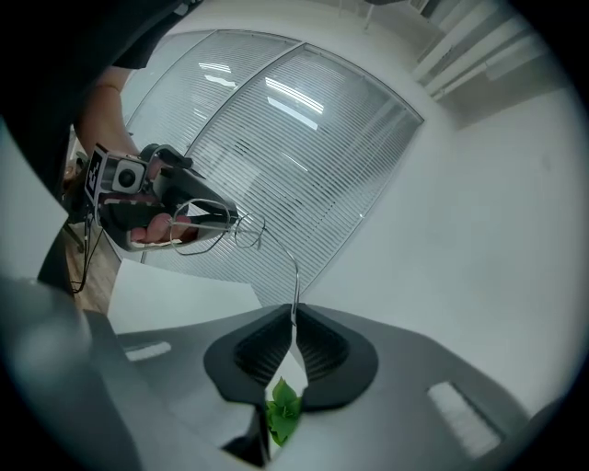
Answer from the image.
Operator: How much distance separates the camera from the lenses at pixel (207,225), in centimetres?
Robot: 12.9 cm.
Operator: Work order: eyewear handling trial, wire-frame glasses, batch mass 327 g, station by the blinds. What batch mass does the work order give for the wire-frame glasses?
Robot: 327 g
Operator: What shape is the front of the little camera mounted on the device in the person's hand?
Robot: The front of the little camera is roughly square, with a round lens.
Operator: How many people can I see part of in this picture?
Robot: One person
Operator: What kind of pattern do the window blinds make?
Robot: Thin parallel stripes
